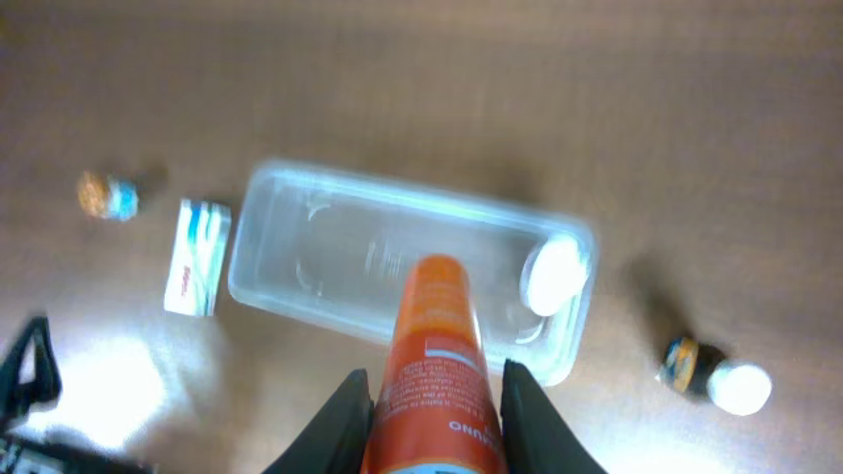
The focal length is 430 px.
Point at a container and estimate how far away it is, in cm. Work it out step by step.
Pixel: (337, 229)
Edge pixels: (238, 229), (586, 307)
Apparent span = √((586 − 238)² + (307 − 229)²) = 357 px
Actual span ≈ 40.5 cm
Distance from the camera = focal length × actual span / apparent span = 430 × 40.5 / 357 = 48.8 cm
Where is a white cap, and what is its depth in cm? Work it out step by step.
Pixel: (739, 381)
Edge pixels: (727, 411), (750, 364)
Apparent span = √((750 − 727)² + (411 − 364)²) = 52 px
Actual span ≈ 3.9 cm
Distance from the camera = focal length × actual span / apparent span = 430 × 3.9 / 52 = 32.2 cm
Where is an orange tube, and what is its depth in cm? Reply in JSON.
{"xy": [431, 449], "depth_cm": 6.9}
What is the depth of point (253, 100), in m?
0.532
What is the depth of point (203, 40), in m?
0.556
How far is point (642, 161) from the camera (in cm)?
43.6
